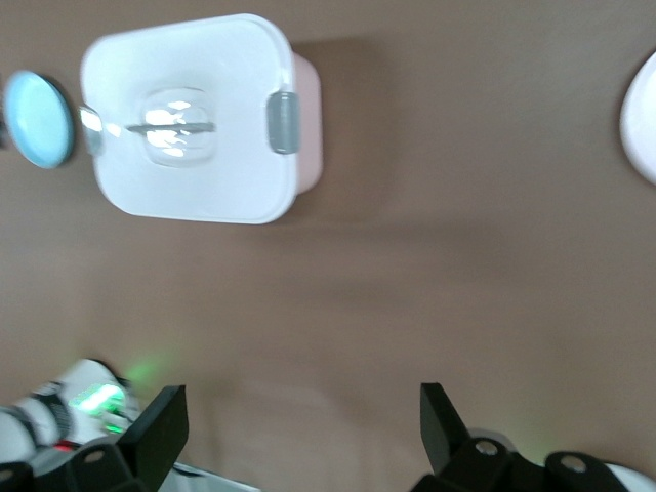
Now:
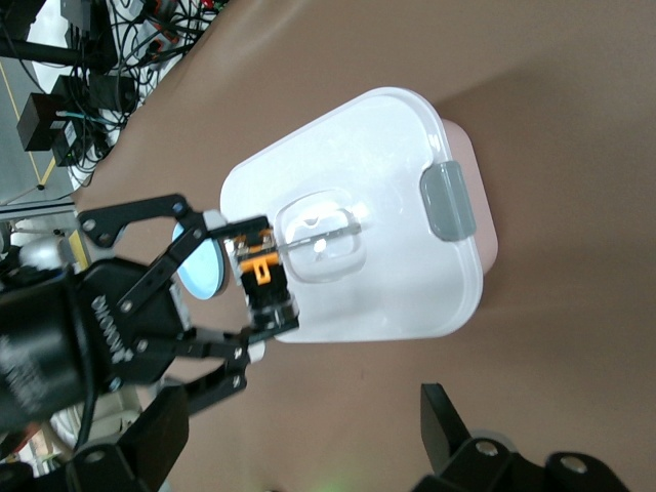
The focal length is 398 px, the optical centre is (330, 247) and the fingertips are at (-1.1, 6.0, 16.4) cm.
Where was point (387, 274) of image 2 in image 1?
[228, 169]
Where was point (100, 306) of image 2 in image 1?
out of view
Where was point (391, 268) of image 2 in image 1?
[231, 165]
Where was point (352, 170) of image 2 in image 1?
[215, 77]
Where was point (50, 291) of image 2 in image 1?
out of view
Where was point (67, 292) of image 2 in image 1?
out of view
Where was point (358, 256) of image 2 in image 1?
[207, 151]
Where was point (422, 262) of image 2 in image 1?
[255, 165]
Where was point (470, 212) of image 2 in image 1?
[299, 136]
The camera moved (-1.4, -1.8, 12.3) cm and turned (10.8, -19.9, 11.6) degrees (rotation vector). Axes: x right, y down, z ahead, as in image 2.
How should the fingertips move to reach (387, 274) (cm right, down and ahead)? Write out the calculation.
Same point in image 1: (228, 169)
Lens distortion: small, but the shift is too small to rely on once the turn is undone
Depth by eye ≈ 39.2 cm
Right of the camera = (x − centre x) × depth ÷ focal length = (387 − 330) × 39.2 ÷ 398 = 5.6 cm
Down from the camera = (y − centre y) × depth ÷ focal length = (274 − 247) × 39.2 ÷ 398 = 2.7 cm
From the fingertips = (right, down, depth) − fingertips = (5.6, 2.7, 39.2) − (-1.1, 6.0, 16.4) = (6.7, -3.3, 22.8) cm
Would the fingertips close on that exact spot? no
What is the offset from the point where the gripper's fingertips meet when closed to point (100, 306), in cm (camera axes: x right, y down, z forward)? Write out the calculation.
Same point in image 1: out of view, so can't triangulate
Depth by eye ≈ 22.7 cm
Right of the camera = (x − centre x) × depth ÷ focal length = (100 − 330) × 22.7 ÷ 398 = -13.1 cm
Down from the camera = (y − centre y) × depth ÷ focal length = (306 − 247) × 22.7 ÷ 398 = 3.4 cm
From the fingertips = (right, down, depth) − fingertips = (-13.1, 3.4, 22.7) − (-1.1, 6.0, 16.4) = (-12.0, -2.6, 6.3) cm
Would the fingertips close on that exact spot? no
